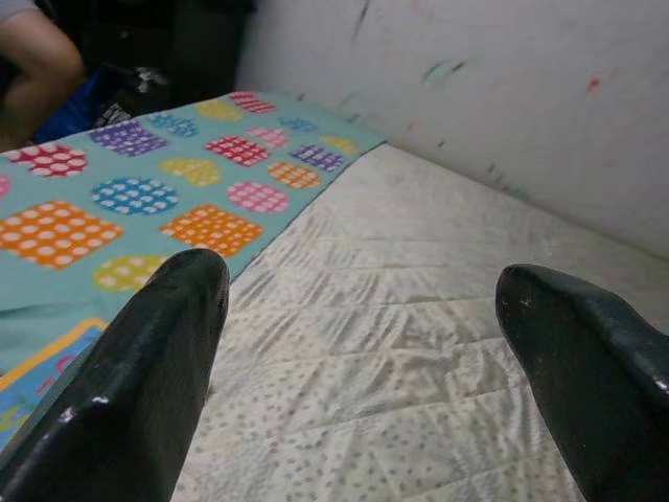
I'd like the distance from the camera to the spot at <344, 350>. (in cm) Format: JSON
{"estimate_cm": 57.5}

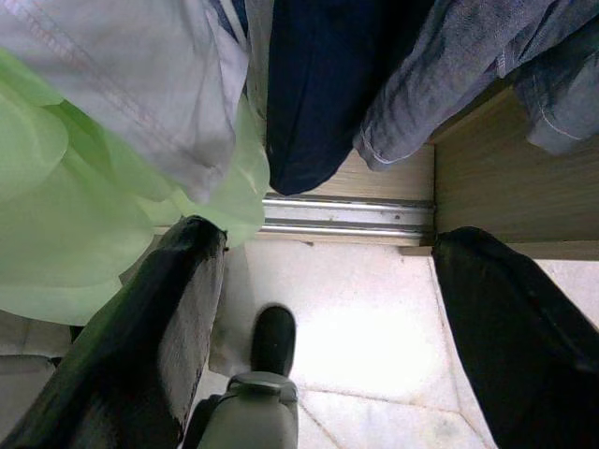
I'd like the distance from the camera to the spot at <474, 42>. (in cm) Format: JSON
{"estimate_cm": 16.6}

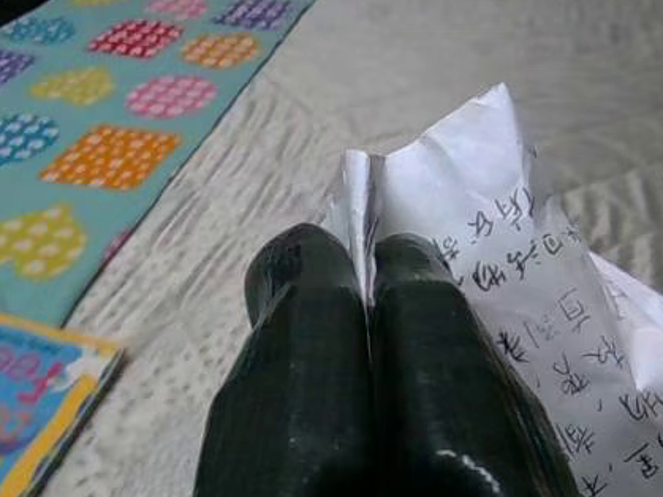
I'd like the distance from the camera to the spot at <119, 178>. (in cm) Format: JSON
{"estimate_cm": 73.0}

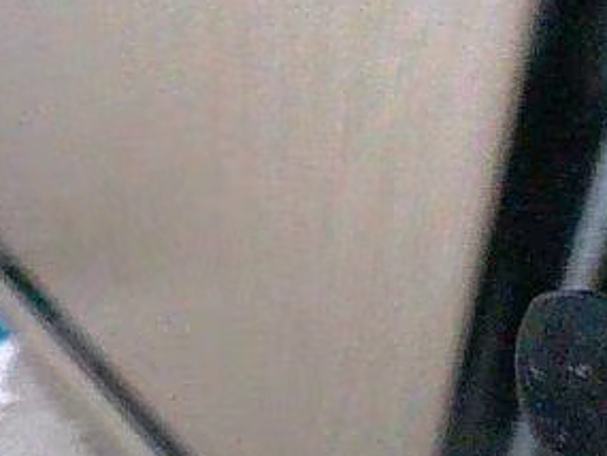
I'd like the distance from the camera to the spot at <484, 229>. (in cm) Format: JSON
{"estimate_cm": 38.0}

